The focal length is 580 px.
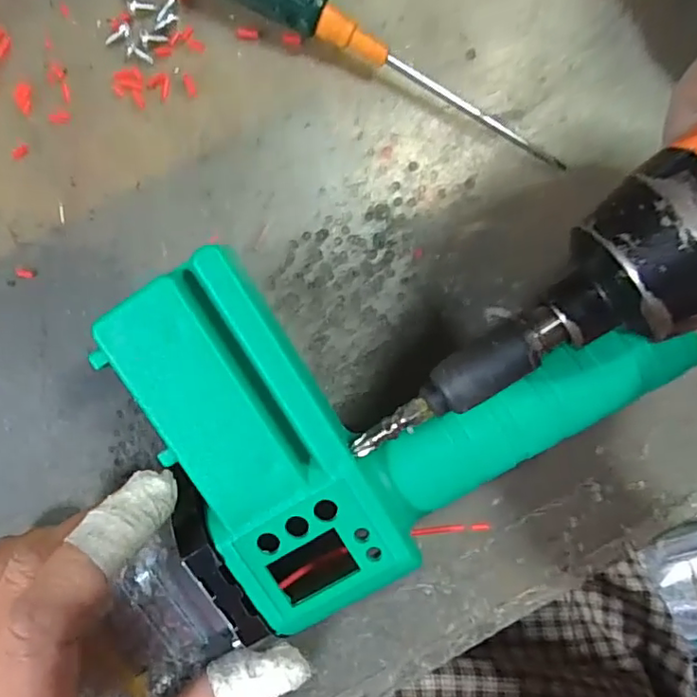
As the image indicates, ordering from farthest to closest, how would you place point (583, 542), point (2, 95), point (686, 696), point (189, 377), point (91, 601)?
point (686, 696)
point (583, 542)
point (2, 95)
point (189, 377)
point (91, 601)

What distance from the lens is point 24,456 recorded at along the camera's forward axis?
0.629 feet

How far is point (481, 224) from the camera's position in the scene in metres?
0.225

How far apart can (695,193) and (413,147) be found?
0.360 ft

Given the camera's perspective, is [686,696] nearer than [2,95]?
No

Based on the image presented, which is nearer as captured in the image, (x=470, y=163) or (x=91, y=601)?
(x=91, y=601)

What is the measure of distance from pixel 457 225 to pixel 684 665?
30.7 centimetres

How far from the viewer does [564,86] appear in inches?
9.26

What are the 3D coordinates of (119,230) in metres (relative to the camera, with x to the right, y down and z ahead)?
(-0.081, -0.040, 0.203)

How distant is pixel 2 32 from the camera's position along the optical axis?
0.197 m

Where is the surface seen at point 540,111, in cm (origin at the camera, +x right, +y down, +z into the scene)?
(6.6, -8.2, 23.4)

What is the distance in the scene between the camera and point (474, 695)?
1.007ft

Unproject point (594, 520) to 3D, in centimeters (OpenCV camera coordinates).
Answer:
(9.3, 6.8, 23.0)

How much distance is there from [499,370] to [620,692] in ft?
0.926

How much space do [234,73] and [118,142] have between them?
4.6 centimetres

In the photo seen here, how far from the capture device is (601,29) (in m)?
0.237

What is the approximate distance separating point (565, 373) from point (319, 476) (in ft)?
0.244

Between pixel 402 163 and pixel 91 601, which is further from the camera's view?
pixel 402 163

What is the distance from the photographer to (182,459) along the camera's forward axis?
0.514 ft

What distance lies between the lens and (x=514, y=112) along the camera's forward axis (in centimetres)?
23.1

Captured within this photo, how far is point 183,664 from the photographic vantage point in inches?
6.71

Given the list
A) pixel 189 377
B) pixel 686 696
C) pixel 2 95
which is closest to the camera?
pixel 189 377

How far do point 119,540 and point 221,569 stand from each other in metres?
0.033
